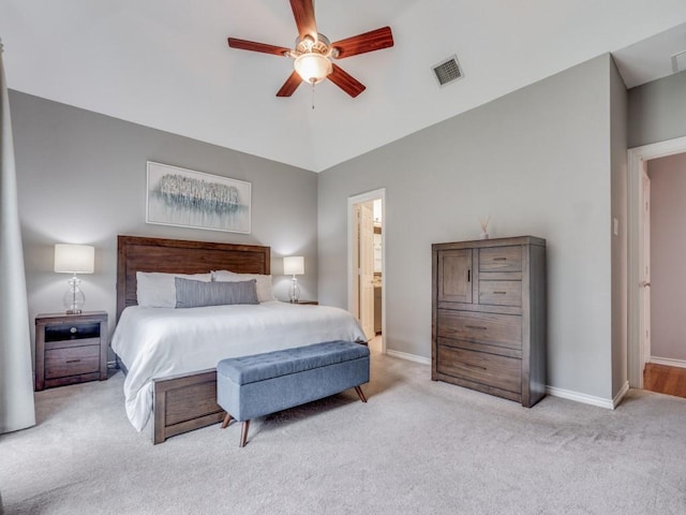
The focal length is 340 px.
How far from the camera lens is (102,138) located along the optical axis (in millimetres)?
3779

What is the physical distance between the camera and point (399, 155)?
441 cm

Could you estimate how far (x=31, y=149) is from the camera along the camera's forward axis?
338cm

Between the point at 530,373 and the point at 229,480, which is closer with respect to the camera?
the point at 229,480

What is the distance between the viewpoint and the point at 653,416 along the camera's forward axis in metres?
2.53

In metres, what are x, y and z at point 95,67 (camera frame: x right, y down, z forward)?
(-2.53, -1.95, 3.45)

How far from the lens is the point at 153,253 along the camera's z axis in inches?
160

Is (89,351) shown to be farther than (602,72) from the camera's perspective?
Yes

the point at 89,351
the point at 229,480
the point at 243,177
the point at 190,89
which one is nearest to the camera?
the point at 229,480

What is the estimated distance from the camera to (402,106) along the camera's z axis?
13.2 feet

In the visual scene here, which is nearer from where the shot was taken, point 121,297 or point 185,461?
point 185,461

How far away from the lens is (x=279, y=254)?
5.29m

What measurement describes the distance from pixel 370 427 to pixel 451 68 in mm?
3389

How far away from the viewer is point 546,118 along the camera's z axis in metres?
3.07

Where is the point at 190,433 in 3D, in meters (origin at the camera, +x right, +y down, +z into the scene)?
(-1.02, 1.17, 2.24)

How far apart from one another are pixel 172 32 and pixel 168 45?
15cm

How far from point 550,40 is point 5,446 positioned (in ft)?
16.1

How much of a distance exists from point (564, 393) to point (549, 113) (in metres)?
2.48

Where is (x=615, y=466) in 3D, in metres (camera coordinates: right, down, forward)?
(1.53, 1.17, 1.89)

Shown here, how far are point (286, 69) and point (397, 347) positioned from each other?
3.72 meters

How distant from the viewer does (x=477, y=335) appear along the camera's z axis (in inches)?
120

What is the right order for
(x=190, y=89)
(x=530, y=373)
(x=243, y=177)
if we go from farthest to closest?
(x=243, y=177) → (x=190, y=89) → (x=530, y=373)

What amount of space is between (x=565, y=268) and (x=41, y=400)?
4.60 m
